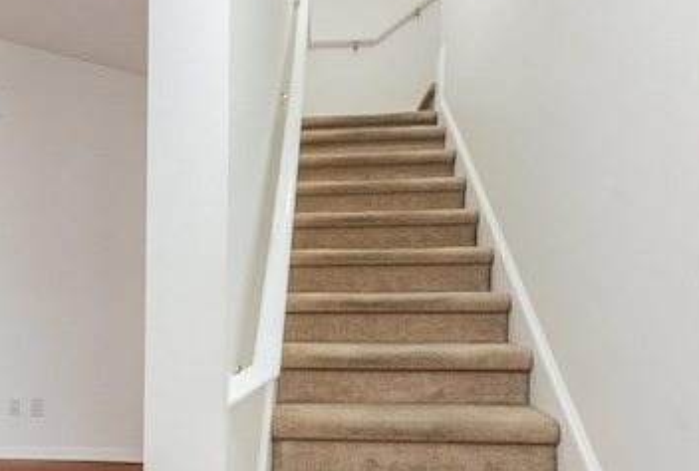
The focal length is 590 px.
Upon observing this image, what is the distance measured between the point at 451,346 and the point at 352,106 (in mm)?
3234

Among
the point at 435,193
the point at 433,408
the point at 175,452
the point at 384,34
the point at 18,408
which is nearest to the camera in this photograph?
the point at 175,452

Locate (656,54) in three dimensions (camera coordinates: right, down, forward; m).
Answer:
(0.68, -0.40, 1.53)

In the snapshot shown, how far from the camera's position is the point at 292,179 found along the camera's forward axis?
1.83m

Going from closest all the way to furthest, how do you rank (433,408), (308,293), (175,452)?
(175,452) < (433,408) < (308,293)

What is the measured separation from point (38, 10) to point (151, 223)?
3.14 metres

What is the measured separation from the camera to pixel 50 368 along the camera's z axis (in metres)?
3.82

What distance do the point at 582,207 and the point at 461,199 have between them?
121cm

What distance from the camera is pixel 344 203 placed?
302 cm

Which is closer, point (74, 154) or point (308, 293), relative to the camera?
point (308, 293)

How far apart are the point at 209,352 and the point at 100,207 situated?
332cm

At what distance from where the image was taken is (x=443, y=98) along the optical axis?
381cm

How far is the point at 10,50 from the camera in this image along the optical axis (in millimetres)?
4056

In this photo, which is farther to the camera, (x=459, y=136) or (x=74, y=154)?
(x=74, y=154)

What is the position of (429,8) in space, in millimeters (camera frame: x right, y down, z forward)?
(591, -1781, 5134)

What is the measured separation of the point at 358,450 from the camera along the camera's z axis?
5.92 feet

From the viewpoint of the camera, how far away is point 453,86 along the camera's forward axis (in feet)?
11.7

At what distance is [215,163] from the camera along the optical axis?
110cm

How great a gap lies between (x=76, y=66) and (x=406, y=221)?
2.78 meters

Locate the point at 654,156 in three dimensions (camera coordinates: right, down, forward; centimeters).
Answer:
(68, -17, 151)

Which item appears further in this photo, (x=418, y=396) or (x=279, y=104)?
(x=279, y=104)

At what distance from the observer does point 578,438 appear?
1.74 metres

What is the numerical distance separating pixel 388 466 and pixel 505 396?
52 cm
